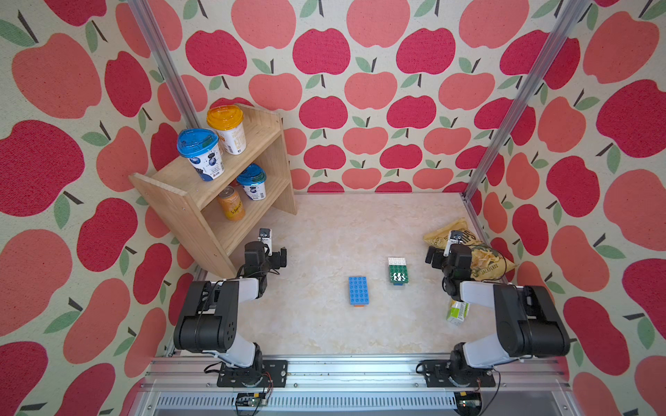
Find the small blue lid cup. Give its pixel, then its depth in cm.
(253, 178), 84.7 cm
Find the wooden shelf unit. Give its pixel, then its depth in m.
(231, 178), 0.684 m
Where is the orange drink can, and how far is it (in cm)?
(232, 205), 79.8 cm
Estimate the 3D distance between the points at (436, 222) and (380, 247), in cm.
29.6
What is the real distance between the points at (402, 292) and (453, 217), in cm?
45.5
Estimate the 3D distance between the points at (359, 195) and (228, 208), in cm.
63.6
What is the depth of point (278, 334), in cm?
83.3
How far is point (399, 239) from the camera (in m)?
1.079
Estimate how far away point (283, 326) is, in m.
0.850
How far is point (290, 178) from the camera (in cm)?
99.4
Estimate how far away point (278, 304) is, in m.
0.906
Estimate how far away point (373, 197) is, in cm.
122.4
